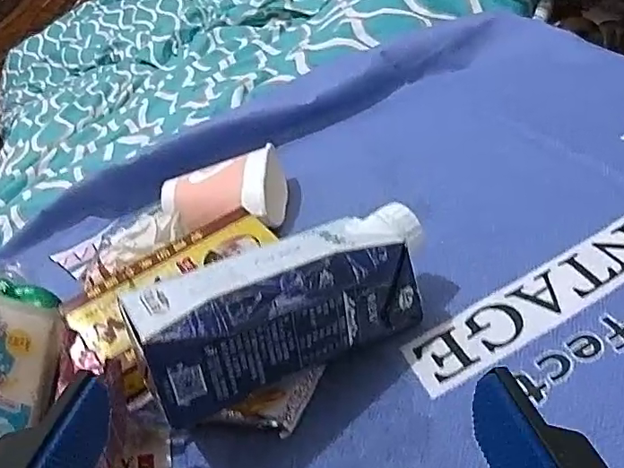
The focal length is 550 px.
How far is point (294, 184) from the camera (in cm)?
43.3
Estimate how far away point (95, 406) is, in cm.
10.7
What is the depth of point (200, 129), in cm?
54.6
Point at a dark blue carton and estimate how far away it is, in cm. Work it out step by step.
Pixel: (273, 328)
Opposite edges: (261, 247), (306, 369)
Size in the image = √((306 - 261)² + (369 - 247)²) = 130 px
Actual size ≈ 5.3 cm
Depth = focal length × actual size / size in the image = 550 × 5.3 / 130 = 22.4 cm
